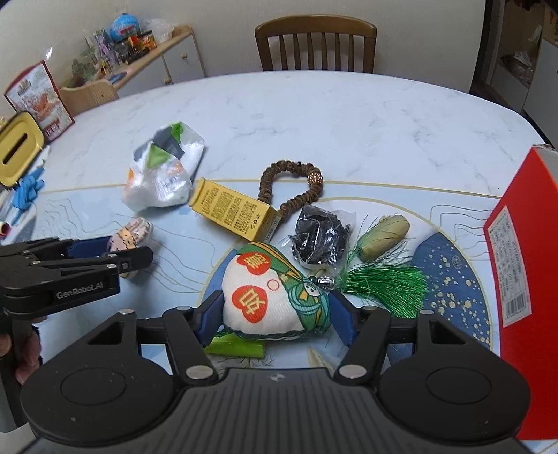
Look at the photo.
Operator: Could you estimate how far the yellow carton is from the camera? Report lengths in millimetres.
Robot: Estimated at 204 mm.
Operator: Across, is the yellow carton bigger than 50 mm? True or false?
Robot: False
